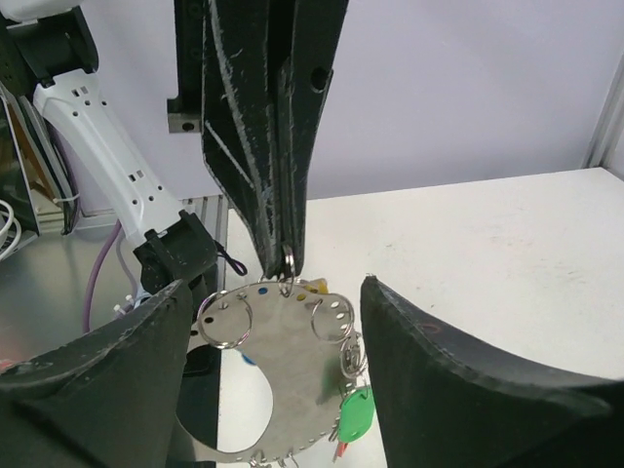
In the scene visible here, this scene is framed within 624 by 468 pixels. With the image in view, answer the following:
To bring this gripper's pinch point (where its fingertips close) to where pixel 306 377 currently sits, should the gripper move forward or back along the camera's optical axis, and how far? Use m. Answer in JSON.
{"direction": "forward", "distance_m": 0.041}

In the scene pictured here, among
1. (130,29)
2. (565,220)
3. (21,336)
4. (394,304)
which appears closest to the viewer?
(394,304)

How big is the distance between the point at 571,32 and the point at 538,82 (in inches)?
3.25

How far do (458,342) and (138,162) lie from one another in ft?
1.442

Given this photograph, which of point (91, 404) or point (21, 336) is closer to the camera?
point (91, 404)

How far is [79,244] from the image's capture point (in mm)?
696

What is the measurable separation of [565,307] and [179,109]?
52.5 cm

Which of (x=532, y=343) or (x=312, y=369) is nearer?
(x=312, y=369)

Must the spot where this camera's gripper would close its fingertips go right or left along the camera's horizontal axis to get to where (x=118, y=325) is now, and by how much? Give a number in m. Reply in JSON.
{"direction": "left", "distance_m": 0.033}

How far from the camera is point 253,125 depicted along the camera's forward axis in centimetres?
16.4

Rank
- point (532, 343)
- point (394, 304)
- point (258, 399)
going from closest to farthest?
point (394, 304) < point (258, 399) < point (532, 343)

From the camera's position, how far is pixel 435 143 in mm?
800

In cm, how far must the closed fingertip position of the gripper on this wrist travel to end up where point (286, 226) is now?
3.4

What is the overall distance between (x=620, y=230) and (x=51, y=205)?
3.054 feet

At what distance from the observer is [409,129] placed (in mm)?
775

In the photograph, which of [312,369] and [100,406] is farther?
[312,369]

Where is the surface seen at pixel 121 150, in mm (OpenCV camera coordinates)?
(-206, -90, 440)

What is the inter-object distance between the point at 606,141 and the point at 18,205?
107.0 centimetres

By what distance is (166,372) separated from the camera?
10.6 centimetres

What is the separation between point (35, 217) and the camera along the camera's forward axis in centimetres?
68.8

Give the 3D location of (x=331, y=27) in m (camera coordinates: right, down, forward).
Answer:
(0.007, -0.080, 0.164)

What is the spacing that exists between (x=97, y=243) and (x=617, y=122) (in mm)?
941

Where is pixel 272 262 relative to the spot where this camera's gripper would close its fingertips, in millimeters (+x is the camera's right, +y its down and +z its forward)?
(-4, -7, 27)

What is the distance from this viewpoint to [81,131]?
0.419 m

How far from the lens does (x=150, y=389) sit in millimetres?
93

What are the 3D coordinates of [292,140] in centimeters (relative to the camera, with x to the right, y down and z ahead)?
(-0.8, -3.8, 17.0)

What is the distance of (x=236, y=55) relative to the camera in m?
0.156
